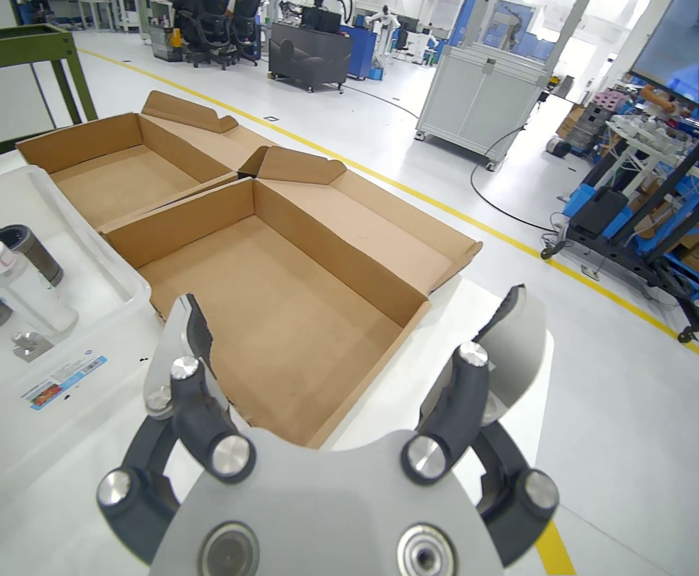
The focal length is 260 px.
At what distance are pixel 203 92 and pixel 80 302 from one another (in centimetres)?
326.9

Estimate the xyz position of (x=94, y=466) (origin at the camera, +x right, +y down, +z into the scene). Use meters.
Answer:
(-0.218, 0.168, 0.211)

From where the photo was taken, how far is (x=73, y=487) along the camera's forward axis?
0.20 m

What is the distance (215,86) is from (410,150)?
2.31 metres

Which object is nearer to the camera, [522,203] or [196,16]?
[522,203]

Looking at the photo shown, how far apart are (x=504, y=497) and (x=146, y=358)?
0.32 meters

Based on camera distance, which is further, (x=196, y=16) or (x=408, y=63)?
(x=408, y=63)

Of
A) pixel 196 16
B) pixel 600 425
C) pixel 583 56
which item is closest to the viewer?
pixel 600 425

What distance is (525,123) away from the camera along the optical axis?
206.7 cm

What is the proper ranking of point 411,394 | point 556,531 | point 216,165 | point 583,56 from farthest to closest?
1. point 583,56
2. point 556,531
3. point 216,165
4. point 411,394

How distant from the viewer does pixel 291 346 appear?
1.027 feet

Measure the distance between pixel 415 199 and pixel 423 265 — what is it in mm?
1602

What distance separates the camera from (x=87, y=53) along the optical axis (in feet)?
10.49

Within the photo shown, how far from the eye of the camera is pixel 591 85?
159.27 inches

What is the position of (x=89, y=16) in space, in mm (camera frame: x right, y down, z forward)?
(-4387, -4585, 3910)

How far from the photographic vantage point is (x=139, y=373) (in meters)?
0.27

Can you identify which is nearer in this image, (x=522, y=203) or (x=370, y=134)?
(x=522, y=203)

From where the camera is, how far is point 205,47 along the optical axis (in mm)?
3378

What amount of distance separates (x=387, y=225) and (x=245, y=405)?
377 millimetres

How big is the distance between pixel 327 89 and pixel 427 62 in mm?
4118

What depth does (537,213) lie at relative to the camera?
6.640 ft

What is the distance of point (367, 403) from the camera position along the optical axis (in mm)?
284

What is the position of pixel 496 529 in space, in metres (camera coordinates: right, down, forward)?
(0.037, 0.060, 0.056)
